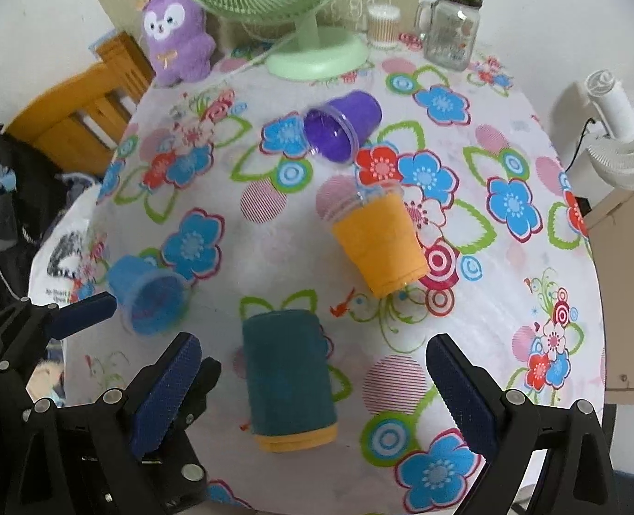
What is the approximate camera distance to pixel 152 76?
17.96 inches

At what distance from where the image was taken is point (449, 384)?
0.289 ft

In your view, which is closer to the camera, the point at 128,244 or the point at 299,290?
the point at 299,290

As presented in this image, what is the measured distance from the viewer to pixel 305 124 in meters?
0.293

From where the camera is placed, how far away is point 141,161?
364mm

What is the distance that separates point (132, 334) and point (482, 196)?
1.422ft

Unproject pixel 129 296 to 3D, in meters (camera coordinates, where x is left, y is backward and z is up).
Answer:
(0.165, -0.210, -0.034)

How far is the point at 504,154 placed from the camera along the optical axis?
29.4cm

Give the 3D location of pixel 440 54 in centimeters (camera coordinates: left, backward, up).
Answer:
(-20.0, -33.8, 32.4)

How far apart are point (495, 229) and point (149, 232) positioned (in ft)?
1.340

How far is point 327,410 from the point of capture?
0.193 metres

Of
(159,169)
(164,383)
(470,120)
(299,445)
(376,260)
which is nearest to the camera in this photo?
(164,383)

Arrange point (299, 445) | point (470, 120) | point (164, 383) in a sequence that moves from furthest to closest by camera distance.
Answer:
point (470, 120)
point (299, 445)
point (164, 383)

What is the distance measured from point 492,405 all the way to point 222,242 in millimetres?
285

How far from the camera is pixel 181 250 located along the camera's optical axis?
11.82 inches

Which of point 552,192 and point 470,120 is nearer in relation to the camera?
point 552,192

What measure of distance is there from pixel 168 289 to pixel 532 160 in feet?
1.553

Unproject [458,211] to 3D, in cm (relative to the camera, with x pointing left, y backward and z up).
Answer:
(-15.2, -27.6, 4.9)

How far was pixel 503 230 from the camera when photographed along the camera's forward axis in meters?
0.263

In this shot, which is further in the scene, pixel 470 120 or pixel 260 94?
pixel 260 94

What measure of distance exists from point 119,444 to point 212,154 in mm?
361

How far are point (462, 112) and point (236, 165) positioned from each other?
31.5cm

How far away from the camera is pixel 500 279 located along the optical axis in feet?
0.809
